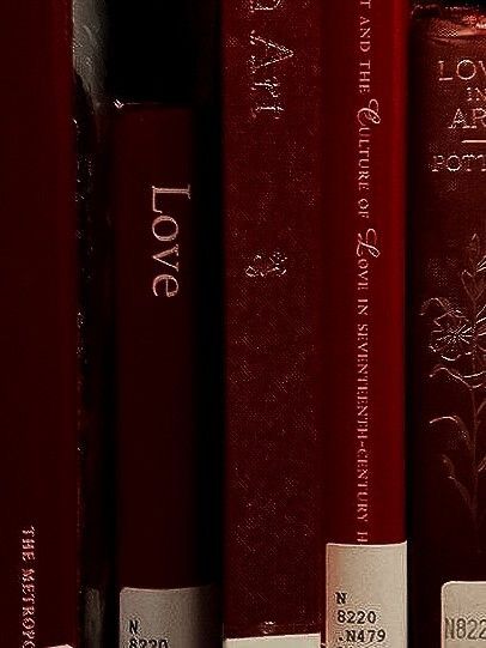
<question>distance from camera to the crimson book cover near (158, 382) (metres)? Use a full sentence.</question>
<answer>In camera coordinates, the crimson book cover near (158, 382) has a depth of 0.403 metres.</answer>
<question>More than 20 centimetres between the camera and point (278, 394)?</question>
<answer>Yes.</answer>
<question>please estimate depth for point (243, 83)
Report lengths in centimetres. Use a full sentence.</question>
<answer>The distance from the camera to point (243, 83) is 38.9 centimetres.</answer>
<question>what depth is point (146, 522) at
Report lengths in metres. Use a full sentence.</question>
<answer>Seen from the camera, point (146, 522) lies at a depth of 0.404 metres.</answer>
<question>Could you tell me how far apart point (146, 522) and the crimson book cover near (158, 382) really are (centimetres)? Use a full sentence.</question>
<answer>The distance separating point (146, 522) and the crimson book cover near (158, 382) is roughly 3.7 centimetres.</answer>
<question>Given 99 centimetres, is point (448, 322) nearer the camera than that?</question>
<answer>Yes.</answer>
